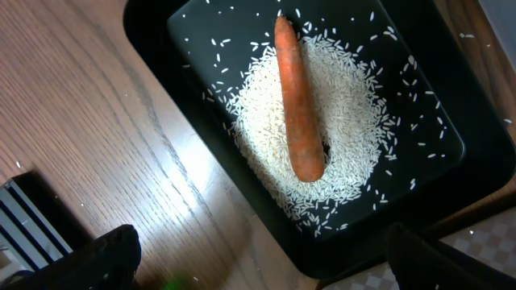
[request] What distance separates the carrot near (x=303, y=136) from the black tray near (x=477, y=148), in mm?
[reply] Roughly 145 mm.
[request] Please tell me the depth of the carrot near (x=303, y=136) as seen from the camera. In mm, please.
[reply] About 206 mm from the camera.
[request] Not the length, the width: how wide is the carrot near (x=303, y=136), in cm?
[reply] It measures about 2 cm.
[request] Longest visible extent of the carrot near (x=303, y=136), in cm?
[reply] It comes to about 13 cm.
